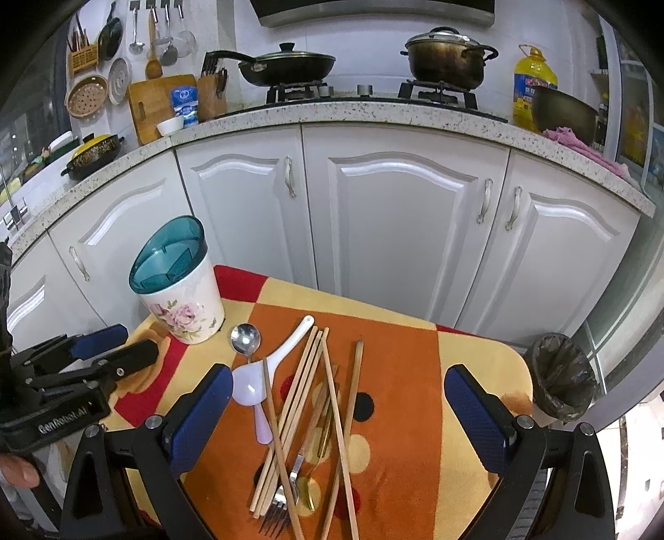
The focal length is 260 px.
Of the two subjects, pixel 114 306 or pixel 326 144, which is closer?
pixel 326 144

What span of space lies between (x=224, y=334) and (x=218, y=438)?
15.2cm

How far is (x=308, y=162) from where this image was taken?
0.531 m

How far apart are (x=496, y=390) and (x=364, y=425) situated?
165 mm

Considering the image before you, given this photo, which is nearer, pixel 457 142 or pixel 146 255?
pixel 146 255

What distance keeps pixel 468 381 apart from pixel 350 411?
0.182 m

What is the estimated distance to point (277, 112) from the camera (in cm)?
43.6

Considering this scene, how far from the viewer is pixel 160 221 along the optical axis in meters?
0.638

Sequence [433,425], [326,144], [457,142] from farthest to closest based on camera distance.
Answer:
1. [326,144]
2. [457,142]
3. [433,425]

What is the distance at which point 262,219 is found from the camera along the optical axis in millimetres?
692

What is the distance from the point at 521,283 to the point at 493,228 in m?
0.186

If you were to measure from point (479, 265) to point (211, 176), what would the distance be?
0.778 m

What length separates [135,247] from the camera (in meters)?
0.567

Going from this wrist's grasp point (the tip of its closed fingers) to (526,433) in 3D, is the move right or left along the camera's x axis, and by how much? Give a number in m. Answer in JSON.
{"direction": "right", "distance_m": 0.060}

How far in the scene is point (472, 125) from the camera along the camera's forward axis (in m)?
0.339

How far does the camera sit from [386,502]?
0.176 metres

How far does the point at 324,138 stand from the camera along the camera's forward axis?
1.562 feet

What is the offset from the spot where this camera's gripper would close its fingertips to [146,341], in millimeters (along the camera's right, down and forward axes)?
(-131, -4, 11)

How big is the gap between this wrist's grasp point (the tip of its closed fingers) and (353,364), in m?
0.167

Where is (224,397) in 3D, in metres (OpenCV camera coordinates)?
(-0.048, 0.045, 0.099)

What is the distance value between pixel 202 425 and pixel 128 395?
1.036 ft

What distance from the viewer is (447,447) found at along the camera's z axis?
210 millimetres

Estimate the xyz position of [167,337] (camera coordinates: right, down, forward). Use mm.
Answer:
(-261, 66, 333)

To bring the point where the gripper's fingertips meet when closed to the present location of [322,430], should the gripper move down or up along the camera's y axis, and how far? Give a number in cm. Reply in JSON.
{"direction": "down", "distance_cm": 10.3}

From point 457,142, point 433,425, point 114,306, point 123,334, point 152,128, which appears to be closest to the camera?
point 123,334

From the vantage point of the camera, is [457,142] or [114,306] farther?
[114,306]

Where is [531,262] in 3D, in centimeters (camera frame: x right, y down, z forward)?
(48.6, -8.1, 49.1)
